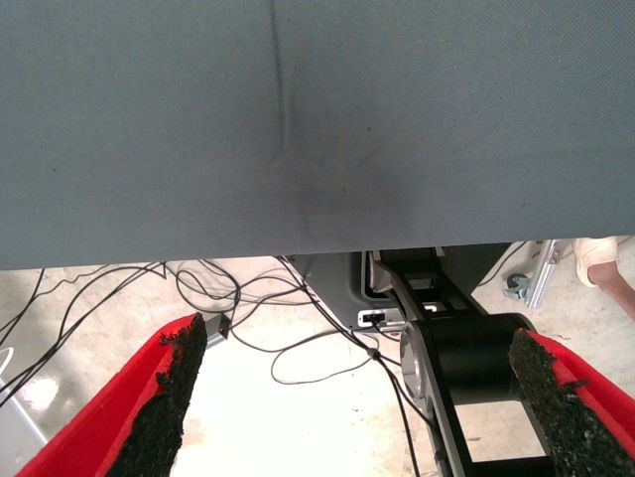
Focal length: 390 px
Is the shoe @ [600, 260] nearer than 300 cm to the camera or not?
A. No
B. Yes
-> B. Yes
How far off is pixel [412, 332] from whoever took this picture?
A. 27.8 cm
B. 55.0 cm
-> B. 55.0 cm
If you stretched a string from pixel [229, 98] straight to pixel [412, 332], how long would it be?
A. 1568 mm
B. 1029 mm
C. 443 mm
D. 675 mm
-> C. 443 mm
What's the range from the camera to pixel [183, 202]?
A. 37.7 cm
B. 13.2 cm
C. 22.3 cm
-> C. 22.3 cm
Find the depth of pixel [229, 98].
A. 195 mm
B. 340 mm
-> A. 195 mm
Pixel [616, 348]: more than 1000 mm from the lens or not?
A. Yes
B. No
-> A. Yes
